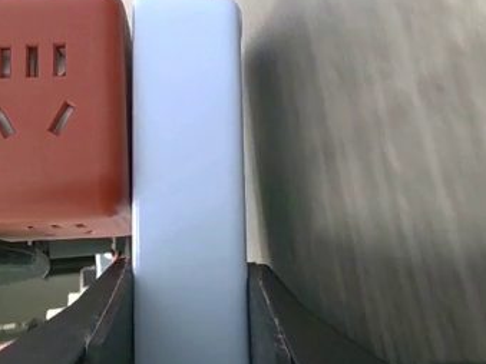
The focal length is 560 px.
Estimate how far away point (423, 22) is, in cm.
8.7
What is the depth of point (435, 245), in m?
0.088
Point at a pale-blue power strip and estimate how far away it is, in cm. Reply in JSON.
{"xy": [188, 141], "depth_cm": 13.2}
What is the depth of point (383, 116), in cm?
10.0
